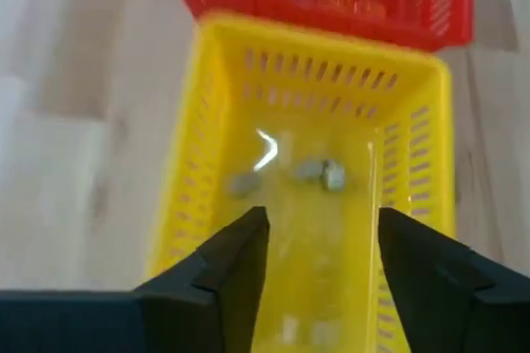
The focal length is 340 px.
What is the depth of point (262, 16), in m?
0.169
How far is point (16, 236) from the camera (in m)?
0.163
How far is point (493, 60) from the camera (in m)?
0.237
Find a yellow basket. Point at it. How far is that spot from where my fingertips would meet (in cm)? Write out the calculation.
Where the fingertips would meet: pixel (328, 225), depth ≈ 11.0 cm
Yellow basket: pixel (347, 98), depth ≈ 18.5 cm
Ahead = object depth - fingertip depth = 18.5 - 11.0 = 7.5 cm
Right of the fingertips ≈ 1.8 cm
Down from the fingertips ≈ -5.5 cm
Distance = √(ahead² + right² + down²) = √(7.5² + 1.8² + (-5.5)²) = 9.5 cm
